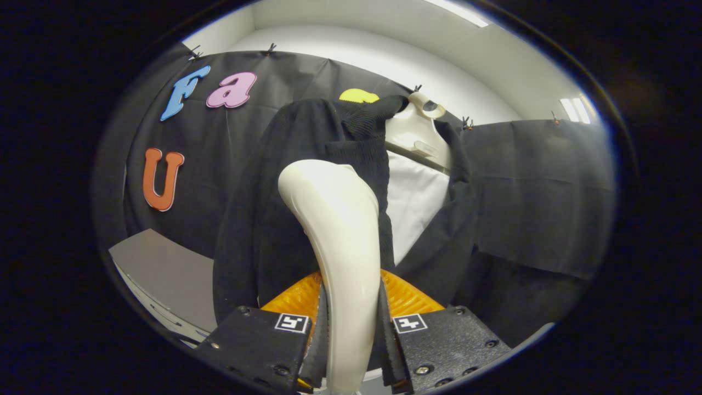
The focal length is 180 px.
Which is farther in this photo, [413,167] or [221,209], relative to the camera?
[221,209]

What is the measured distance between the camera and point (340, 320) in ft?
0.277

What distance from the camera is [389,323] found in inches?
2.58

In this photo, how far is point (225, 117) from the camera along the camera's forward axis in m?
0.449

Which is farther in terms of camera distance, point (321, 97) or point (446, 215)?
point (321, 97)

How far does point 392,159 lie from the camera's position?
211mm

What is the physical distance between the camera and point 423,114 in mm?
246

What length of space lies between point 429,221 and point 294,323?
0.204 meters

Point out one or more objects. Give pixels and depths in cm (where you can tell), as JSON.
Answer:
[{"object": "black cardigan", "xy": [263, 197]}, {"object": "white shirt", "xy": [417, 203], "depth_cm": 21.7}, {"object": "cream-white garment steamer", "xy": [340, 236], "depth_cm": 10.6}, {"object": "cream hanger", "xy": [419, 129]}]

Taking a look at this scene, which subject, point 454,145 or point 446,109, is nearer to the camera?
point 454,145

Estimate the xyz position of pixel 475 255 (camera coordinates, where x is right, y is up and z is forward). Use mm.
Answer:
(560, -298, 646)

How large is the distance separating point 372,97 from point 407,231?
0.706 m

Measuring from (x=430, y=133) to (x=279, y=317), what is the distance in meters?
0.309

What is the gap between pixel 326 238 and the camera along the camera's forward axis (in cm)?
10.5

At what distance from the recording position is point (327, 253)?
0.104 meters

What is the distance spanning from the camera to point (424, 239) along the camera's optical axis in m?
0.204

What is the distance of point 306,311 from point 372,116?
0.742 feet

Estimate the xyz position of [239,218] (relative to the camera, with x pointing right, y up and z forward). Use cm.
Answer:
(-12.6, -2.2, 15.9)
